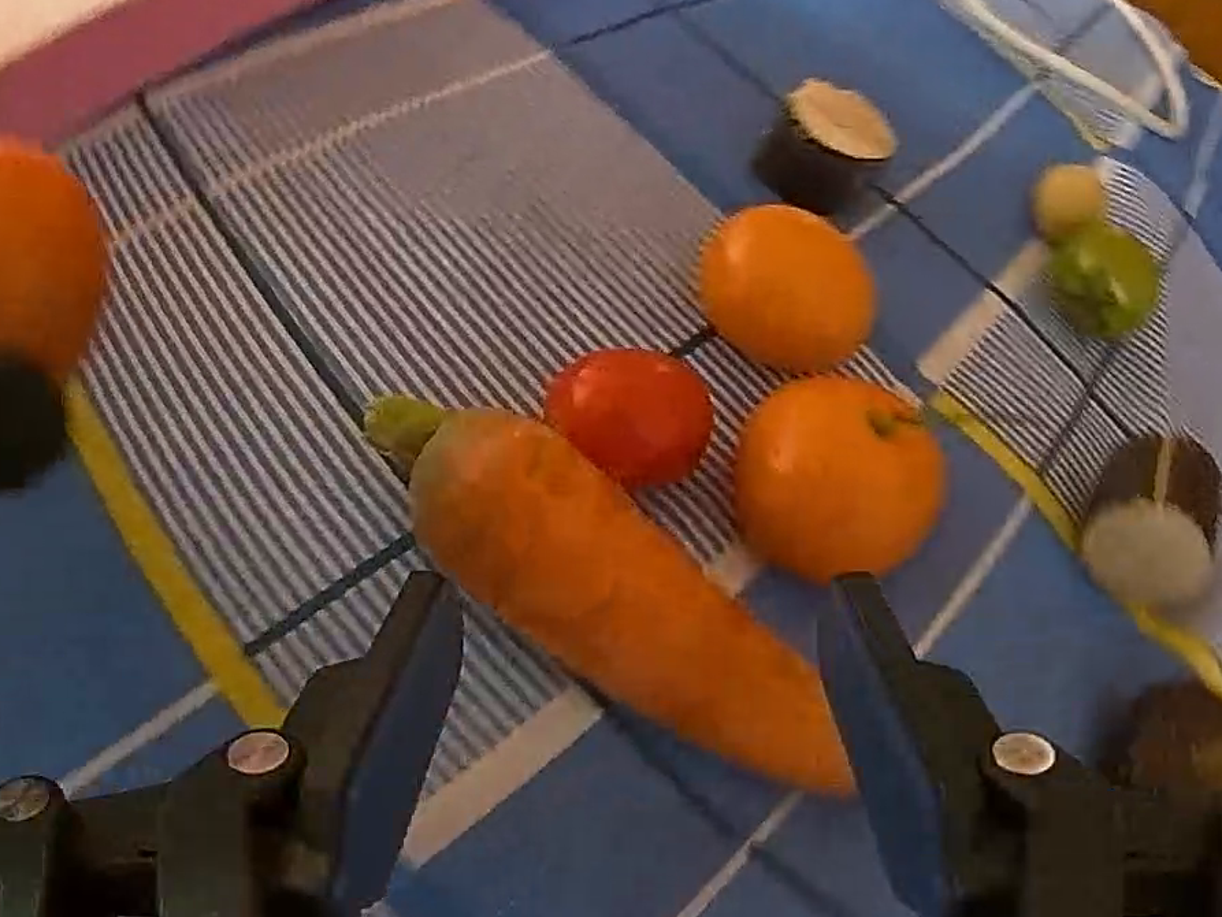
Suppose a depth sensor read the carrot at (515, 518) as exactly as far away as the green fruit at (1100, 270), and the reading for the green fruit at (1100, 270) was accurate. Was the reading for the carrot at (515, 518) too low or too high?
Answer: too high
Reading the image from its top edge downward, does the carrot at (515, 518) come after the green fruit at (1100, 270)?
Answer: yes
